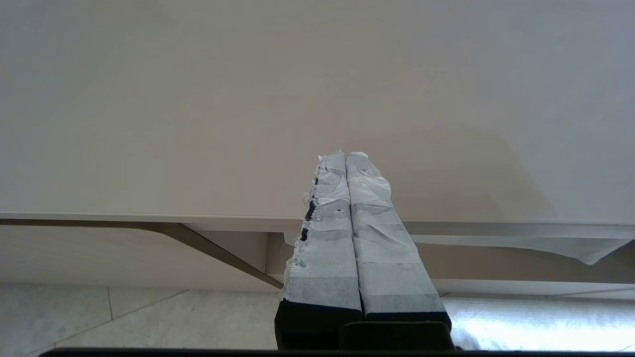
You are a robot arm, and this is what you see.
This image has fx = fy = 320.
Give me the depth of the spot at pixel (437,193). (in centimetres)
Its depth is about 22.2cm.
For the spot at pixel (211,309) and the spot at pixel (120,115), which is farther from the camera?
The spot at pixel (211,309) is more distant.
distance the spot at pixel (224,198) and the spot at pixel (320,17)
(in centimetres)
approx 19.1cm
Please tell me the depth of the spot at pixel (224,198) as seen from the camera. (in centimetres)
That's 22.5cm.
Can you tell how far the spot at pixel (242,186) is from the camera (centimetres)?
It's roughly 22.7cm from the lens.
